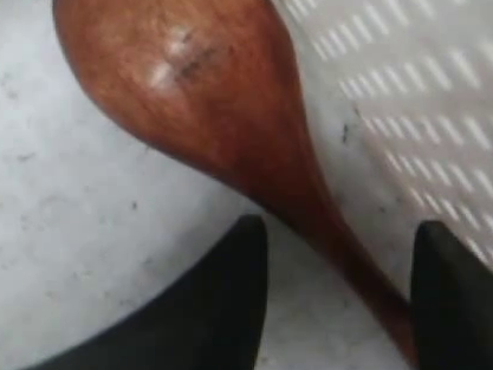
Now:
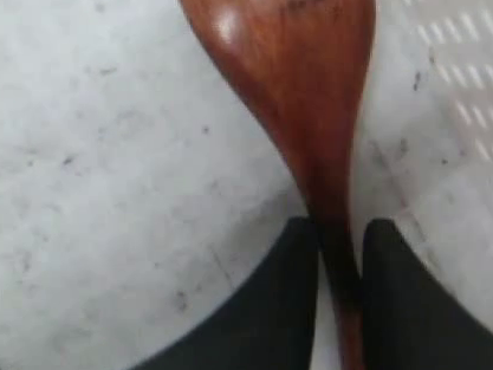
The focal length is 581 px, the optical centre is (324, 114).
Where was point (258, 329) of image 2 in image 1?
on the gripper
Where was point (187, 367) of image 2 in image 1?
on the gripper
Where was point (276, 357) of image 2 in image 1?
on the gripper
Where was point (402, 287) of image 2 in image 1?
on the gripper
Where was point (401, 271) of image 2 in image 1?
on the gripper
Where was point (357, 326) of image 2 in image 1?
on the gripper
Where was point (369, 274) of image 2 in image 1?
on the gripper
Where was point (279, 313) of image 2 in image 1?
on the gripper
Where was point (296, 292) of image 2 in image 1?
on the gripper
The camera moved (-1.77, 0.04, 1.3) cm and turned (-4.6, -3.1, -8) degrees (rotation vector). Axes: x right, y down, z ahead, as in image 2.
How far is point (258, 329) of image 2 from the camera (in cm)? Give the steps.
Same point in image 1: it moves with the camera, so can't triangulate
Depth ~ 7.5 cm
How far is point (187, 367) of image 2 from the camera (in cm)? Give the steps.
Same point in image 1: it moves with the camera, so can't triangulate
Depth ~ 6.4 cm
